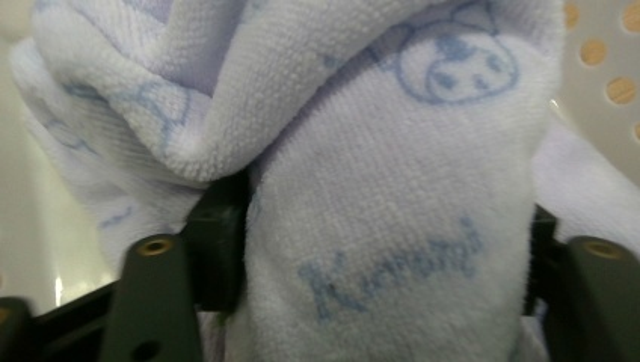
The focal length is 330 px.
<question>If you measured straight from pixel 148,133 to pixel 421,207 with a ruler, what would you get in inches? Return JSON.</question>
<answer>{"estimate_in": 2.5}</answer>
<question>Can you tell how far the towel @ 393,227 is from the camera in inches? Return JSON.</question>
<answer>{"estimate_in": 2.4}</answer>
<question>Estimate how far the towel @ 393,227 lies from pixel 406,113 in the physical scene. (in inches) Return JSON.</question>
<answer>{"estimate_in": 0.9}</answer>
<question>Pixel 142,269 is how far from the camera in inches? Return JSON.</question>
<answer>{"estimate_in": 2.5}</answer>
<question>Distance of pixel 406,113 from the lens in inches? Return JSON.</question>
<answer>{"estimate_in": 2.5}</answer>
<question>Length of the straight line joining pixel 604,248 and pixel 142,269 in inches? Return JSON.</question>
<answer>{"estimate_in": 3.7}</answer>
<question>What's the distance from my viewpoint to pixel 421,207 in inches? Return JSON.</question>
<answer>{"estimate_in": 2.4}</answer>
